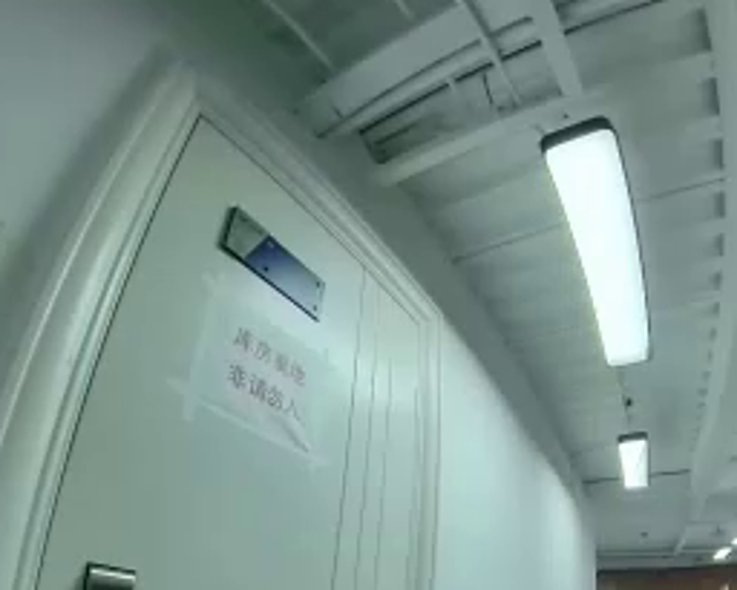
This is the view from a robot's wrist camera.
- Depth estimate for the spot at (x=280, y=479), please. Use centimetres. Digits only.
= 71.6
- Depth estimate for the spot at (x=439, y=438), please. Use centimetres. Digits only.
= 122.1
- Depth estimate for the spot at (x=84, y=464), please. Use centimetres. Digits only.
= 45.1
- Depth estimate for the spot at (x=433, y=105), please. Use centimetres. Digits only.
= 142.2
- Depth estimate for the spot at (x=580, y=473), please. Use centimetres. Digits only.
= 339.1
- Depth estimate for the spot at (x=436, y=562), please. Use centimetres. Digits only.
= 100.7
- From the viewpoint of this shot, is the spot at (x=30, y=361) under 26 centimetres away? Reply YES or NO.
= NO
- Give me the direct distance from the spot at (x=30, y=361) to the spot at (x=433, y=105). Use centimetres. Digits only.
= 133.5
